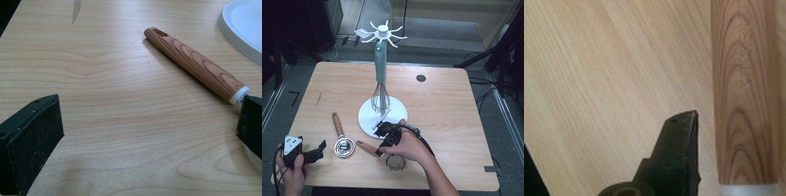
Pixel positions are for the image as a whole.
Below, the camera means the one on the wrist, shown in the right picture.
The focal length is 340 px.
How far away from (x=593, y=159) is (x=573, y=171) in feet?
0.048

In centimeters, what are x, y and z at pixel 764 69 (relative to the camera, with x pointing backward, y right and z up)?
(-9.7, 3.2, 0.8)

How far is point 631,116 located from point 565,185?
5.4 centimetres

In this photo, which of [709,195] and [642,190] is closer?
[642,190]

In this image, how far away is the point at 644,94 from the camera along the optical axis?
0.161 m

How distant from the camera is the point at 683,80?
0.495 ft

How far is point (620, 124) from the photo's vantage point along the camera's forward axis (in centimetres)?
16.7

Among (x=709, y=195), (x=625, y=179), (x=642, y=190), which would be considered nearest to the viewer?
(x=642, y=190)

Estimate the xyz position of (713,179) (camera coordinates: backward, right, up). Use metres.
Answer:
(-0.143, 0.025, -0.035)

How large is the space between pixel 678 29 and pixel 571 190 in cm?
9.8

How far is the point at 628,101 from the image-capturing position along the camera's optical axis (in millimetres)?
165

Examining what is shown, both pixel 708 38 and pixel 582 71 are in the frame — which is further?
pixel 582 71

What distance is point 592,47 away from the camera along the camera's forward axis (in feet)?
0.576

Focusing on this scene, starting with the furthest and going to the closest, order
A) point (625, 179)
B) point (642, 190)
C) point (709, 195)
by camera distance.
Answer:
1. point (625, 179)
2. point (709, 195)
3. point (642, 190)

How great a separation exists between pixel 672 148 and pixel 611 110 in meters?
0.090

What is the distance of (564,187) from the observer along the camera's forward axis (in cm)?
18.4

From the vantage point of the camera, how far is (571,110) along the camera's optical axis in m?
0.182

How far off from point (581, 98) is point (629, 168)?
43 mm

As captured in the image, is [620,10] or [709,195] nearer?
[709,195]

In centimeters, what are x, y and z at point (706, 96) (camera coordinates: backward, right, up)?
(-14.5, 2.2, 0.1)

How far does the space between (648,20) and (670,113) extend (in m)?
0.043

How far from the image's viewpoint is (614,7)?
169 mm

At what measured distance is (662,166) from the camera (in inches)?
2.96
